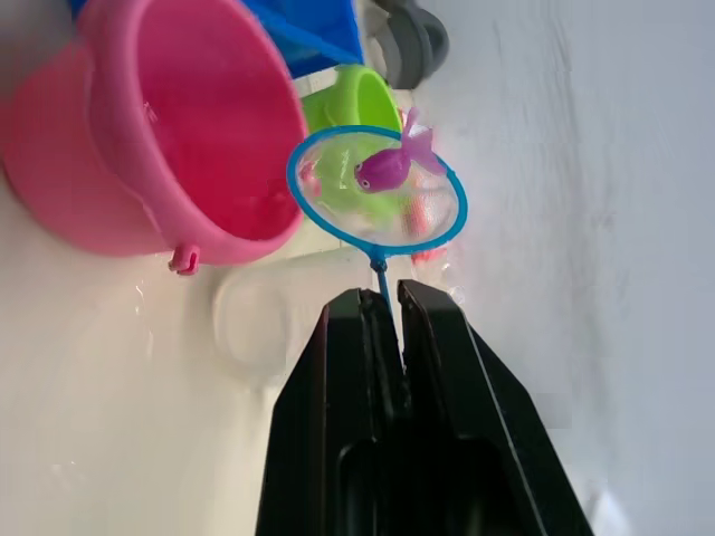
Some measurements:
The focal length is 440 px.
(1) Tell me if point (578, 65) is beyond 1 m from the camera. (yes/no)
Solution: No.
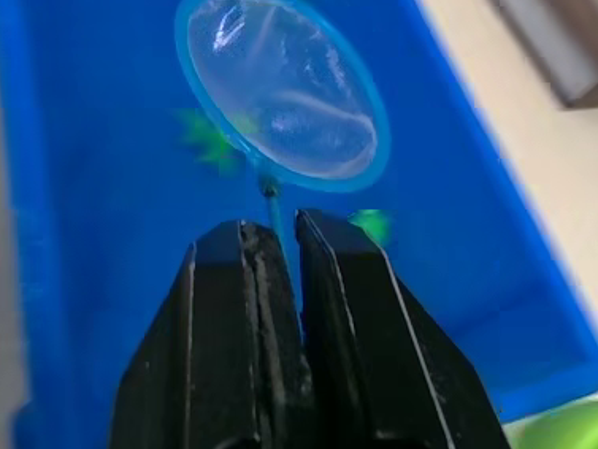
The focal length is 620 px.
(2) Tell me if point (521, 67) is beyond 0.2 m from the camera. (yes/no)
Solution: Yes.
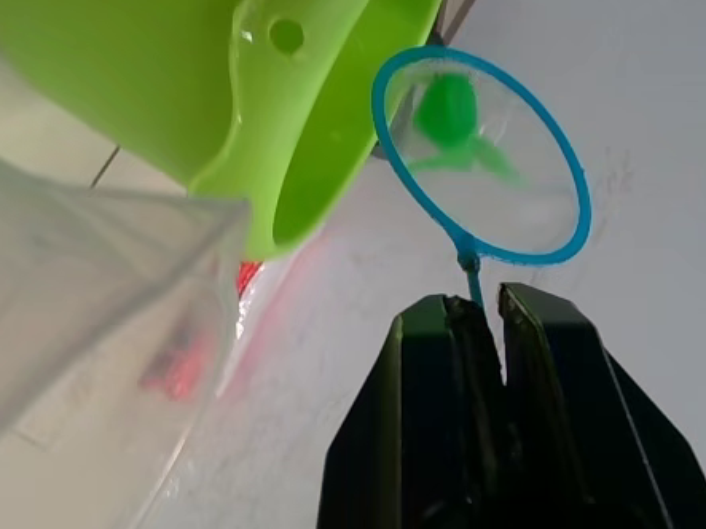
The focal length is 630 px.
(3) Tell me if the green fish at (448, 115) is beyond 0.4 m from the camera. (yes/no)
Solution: No.
